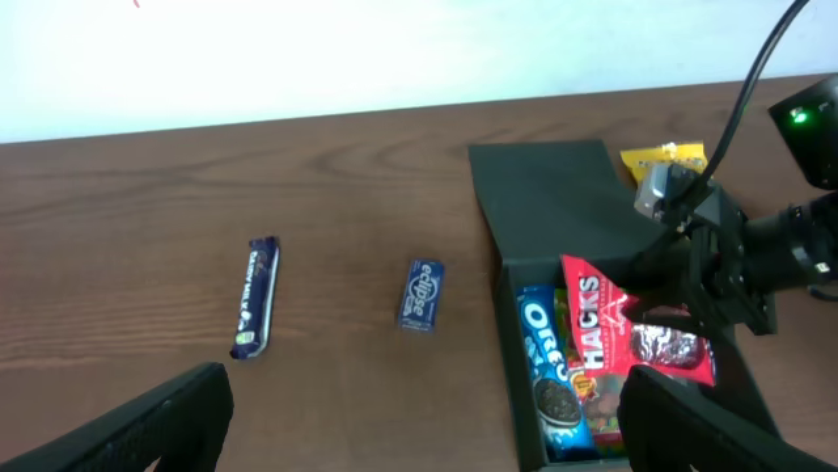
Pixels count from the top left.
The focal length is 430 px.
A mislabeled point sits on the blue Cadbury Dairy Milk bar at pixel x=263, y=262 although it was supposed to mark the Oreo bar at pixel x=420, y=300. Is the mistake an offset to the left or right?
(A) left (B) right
(A) left
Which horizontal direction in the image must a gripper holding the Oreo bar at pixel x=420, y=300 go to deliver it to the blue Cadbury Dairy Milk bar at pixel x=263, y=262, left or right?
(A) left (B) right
(A) left
